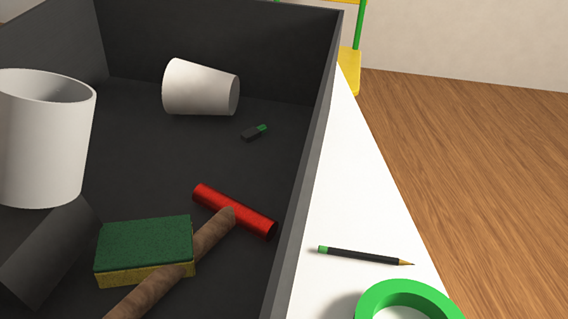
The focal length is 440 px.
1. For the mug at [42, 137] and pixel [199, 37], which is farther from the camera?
pixel [199, 37]
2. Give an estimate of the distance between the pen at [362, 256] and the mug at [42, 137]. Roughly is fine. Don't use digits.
three hundred thirty-nine millimetres
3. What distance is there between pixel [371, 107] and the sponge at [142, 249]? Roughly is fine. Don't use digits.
two thousand two hundred millimetres
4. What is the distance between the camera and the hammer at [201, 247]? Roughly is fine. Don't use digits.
four hundred seventy millimetres
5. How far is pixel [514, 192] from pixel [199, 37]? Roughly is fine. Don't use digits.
one thousand eight hundred twenty millimetres
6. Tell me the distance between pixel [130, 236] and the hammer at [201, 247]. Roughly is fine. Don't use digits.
seventy-five millimetres
